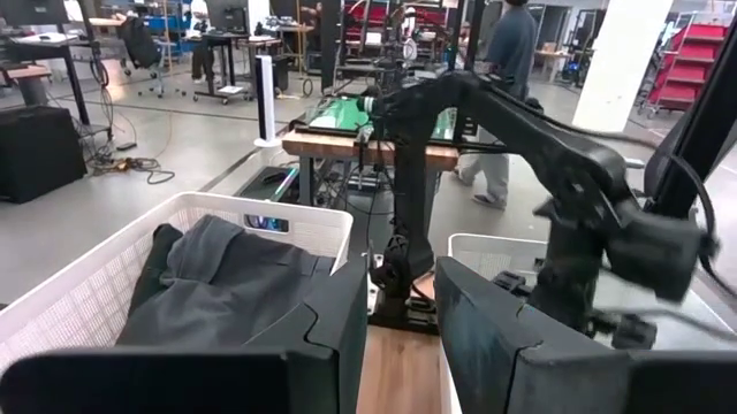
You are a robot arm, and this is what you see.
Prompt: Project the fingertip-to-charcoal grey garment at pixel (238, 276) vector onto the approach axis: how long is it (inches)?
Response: 14

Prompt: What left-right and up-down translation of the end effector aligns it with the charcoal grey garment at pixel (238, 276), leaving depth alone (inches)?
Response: 7 left, then 8 down

